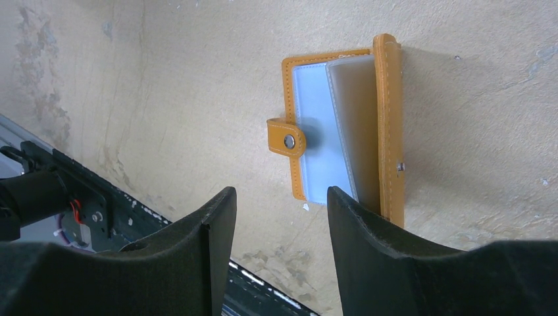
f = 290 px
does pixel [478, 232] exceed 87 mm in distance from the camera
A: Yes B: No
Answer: A
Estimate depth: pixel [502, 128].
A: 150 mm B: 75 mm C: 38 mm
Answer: A
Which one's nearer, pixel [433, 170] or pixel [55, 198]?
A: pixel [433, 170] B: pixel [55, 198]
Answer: A
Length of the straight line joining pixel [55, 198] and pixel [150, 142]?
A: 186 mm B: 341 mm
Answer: A
